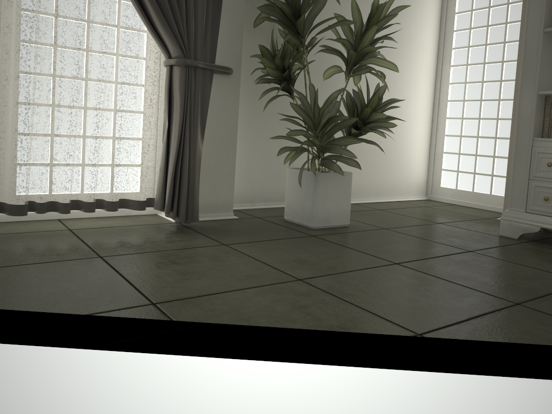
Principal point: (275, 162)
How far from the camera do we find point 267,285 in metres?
1.82

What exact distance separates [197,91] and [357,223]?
4.60 feet

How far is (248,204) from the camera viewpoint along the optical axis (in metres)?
3.60

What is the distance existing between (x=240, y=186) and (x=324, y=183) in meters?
0.80

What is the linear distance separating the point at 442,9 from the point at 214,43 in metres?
2.90

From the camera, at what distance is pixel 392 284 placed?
194 cm

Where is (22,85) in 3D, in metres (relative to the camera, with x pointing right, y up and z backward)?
(-1.22, 0.37, -2.30)

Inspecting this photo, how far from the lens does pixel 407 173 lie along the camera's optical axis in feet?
15.2

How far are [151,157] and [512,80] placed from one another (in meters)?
3.18

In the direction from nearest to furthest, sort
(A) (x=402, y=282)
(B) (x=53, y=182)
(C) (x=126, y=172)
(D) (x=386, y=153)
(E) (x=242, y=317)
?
(E) (x=242, y=317) → (A) (x=402, y=282) → (B) (x=53, y=182) → (C) (x=126, y=172) → (D) (x=386, y=153)

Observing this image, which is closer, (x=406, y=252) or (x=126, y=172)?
(x=406, y=252)

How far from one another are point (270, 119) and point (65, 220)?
1619 mm

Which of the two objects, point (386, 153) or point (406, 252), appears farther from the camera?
point (386, 153)

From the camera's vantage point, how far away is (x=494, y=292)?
6.26 feet

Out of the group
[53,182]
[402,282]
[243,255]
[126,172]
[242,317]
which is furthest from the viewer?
[126,172]

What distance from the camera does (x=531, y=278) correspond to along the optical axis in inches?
84.9

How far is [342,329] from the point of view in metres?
1.45

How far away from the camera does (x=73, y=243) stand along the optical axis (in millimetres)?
2264

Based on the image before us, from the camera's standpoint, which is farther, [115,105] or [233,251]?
[115,105]

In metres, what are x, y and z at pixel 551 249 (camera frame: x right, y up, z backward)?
(1.63, -0.52, -2.81)

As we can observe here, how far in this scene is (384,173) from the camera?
4454mm

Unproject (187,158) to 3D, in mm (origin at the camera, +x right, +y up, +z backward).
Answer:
(-477, 21, -2573)

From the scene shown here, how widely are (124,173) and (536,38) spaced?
8.72 ft
